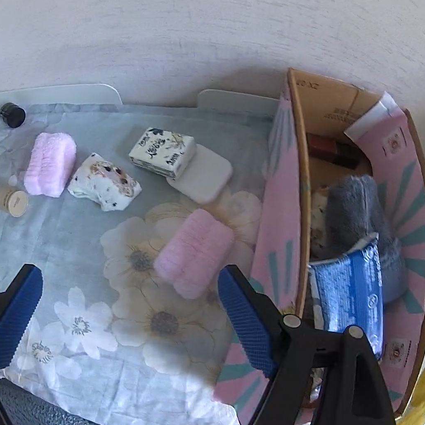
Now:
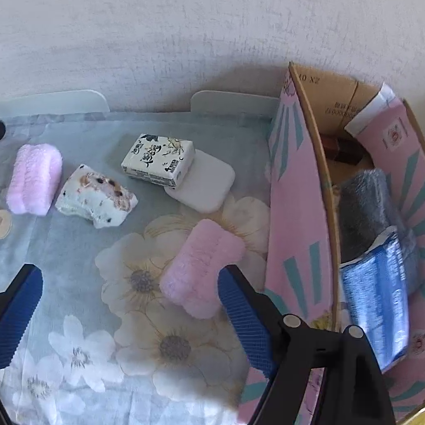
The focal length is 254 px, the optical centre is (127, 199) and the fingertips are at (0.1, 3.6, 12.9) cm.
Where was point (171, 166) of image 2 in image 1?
[172, 159]
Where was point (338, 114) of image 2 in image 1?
[338, 119]
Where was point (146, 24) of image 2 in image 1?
[154, 27]
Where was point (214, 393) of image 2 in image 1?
[196, 369]
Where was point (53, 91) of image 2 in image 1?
[69, 84]
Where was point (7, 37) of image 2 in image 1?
[23, 34]
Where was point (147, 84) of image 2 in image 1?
[156, 81]
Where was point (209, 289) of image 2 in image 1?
[197, 273]
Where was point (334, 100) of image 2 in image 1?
[334, 106]
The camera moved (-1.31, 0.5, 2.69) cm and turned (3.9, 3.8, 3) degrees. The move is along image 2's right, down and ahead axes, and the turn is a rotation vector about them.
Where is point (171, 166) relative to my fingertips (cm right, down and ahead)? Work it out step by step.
Match in image 1: (172, 159)
Lens distortion: small
Corrected for the turn = (172, 159) rotated by (-3.9, -3.8, -3) degrees = (153, 175)
Shift in x = 153 − 171 = -18 px
Pixels from centre = 153 − 127 = 26 px
Depth = (focal length × move right − pixels from centre × move ahead) ÷ shift = (254 × (-1.31) − 26 × 2.69) ÷ (-18) = (-332.74 − 69.94) ÷ (-18) = -402.68 ÷ (-18) = 22.4 cm
Right of the camera = (x − centre x) × depth ÷ focal length = (171 − 127) × 22.4 ÷ 254 = 3.9 cm
Down from the camera = (y − centre y) × depth ÷ focal length = (166 − 199) × 22.4 ÷ 254 = -2.9 cm
From the fingertips = (right, down, depth) − fingertips = (3.9, -2.9, 22.4) − (0.1, 3.6, 12.9) = (3.8, -6.5, 9.5) cm
Between the fingers? no
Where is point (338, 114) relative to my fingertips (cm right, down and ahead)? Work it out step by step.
Match in image 1: (338, 119)
Lens distortion: too large to triangulate
Depth ≈ 18.8 cm
Right of the camera ≈ 22.4 cm
Down from the camera ≈ -9.0 cm
From the fingertips = (right, down, depth) − fingertips = (22.4, -9.0, 18.8) − (0.1, 3.6, 12.9) = (22.3, -12.6, 5.9) cm
Between the fingers? no
